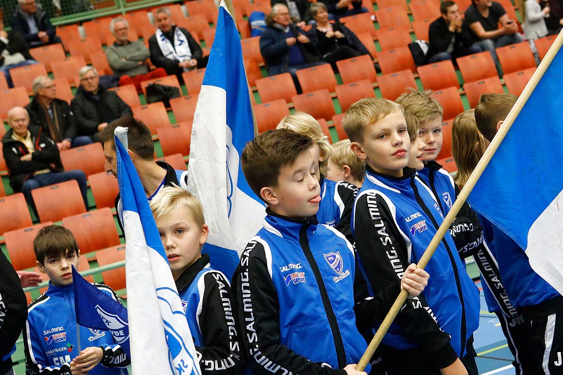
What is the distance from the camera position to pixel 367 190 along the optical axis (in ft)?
9.92

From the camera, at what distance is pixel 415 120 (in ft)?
11.2

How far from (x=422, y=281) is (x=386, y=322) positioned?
190 millimetres

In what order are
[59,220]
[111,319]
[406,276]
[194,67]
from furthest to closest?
[194,67] > [59,220] > [111,319] > [406,276]

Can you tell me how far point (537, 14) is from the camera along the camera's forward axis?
11406 millimetres

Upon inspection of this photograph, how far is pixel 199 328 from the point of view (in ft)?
8.86

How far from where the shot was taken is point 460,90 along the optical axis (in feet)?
34.4

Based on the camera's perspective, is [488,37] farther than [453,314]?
Yes

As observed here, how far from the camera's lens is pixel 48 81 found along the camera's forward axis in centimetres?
880

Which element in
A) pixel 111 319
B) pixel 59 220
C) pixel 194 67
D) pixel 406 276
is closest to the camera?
pixel 406 276

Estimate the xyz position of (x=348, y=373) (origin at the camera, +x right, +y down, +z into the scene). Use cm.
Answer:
(22, 60, 252)

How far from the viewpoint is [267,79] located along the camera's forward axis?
33.0 ft

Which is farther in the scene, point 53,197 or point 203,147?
point 53,197

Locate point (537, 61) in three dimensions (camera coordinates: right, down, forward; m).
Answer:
(3.61, -1.77, 11.06)

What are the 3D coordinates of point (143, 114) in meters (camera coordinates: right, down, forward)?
(-1.66, -0.87, 9.50)

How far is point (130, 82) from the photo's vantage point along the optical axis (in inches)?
416

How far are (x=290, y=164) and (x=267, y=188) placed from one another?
13 cm

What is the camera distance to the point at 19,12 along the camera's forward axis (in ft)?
38.0

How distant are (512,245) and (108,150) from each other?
1971mm

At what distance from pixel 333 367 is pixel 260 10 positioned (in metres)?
10.2

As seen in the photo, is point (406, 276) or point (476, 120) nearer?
point (406, 276)

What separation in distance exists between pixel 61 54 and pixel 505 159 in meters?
9.74

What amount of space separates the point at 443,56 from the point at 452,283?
8234 mm
